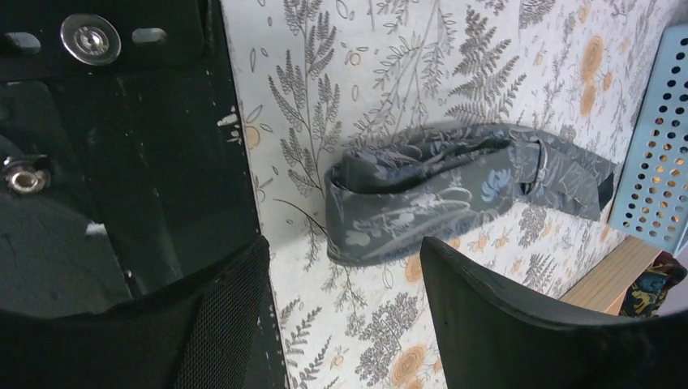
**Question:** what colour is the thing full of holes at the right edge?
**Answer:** light blue

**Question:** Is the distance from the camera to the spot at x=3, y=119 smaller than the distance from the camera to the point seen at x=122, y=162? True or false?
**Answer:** True

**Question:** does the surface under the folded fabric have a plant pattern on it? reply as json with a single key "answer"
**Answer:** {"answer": "yes"}

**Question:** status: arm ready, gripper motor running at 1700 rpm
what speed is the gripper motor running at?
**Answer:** the gripper motor is running at 1700 rpm.

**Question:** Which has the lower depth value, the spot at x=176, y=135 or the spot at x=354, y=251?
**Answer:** The spot at x=176, y=135, by the look of it.

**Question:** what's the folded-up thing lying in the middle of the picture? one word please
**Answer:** tie

